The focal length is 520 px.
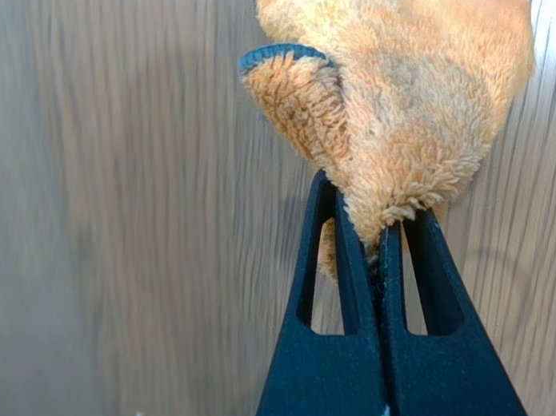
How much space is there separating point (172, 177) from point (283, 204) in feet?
0.253

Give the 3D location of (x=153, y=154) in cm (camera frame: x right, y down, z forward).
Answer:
(-8.2, -3.6, 34.7)

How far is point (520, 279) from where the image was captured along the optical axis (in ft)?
1.052

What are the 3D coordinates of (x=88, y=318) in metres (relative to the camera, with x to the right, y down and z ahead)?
(-0.146, 0.084, 0.411)

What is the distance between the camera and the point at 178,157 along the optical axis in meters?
0.344

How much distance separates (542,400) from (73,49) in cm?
39.3

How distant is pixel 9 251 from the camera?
0.405 m

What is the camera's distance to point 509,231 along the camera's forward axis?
0.311 metres

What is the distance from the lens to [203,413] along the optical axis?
421 millimetres

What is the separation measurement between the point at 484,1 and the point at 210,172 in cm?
20.8

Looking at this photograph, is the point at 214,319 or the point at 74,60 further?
the point at 214,319

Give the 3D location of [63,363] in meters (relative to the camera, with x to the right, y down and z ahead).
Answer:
(-0.173, 0.126, 0.435)

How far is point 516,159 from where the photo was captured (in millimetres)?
295

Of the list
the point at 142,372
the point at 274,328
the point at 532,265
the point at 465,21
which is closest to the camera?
the point at 465,21

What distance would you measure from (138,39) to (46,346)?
26.3 centimetres

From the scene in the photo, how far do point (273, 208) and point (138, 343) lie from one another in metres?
0.162

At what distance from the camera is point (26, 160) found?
372 millimetres

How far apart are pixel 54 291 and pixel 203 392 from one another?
139 mm

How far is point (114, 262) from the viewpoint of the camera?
38.6 centimetres

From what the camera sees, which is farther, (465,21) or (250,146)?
(250,146)

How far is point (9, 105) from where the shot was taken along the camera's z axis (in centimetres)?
35.9

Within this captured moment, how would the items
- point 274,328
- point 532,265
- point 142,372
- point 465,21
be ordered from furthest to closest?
point 142,372, point 274,328, point 532,265, point 465,21

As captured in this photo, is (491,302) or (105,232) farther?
(105,232)
